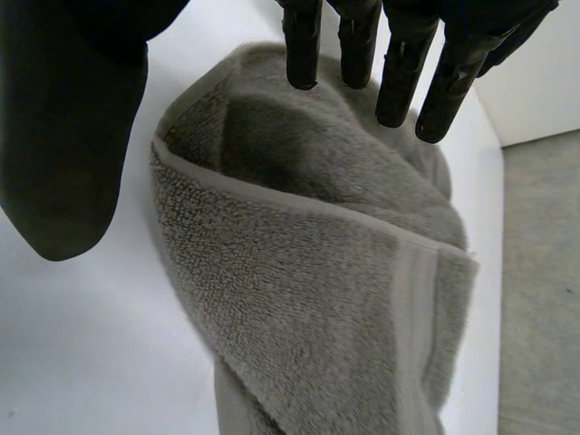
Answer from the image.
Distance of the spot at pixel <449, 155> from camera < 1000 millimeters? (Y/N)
Y
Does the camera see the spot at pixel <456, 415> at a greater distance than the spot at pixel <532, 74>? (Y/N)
N
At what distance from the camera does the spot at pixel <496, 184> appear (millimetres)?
741 millimeters
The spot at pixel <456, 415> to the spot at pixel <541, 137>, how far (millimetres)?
627 millimeters
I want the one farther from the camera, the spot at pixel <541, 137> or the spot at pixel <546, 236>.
the spot at pixel <541, 137>
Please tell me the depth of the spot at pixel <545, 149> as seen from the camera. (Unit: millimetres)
764 millimeters
